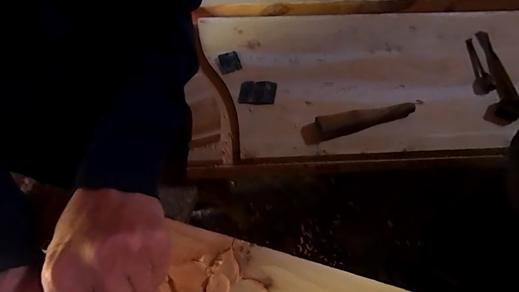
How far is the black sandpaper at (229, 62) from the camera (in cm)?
90.6
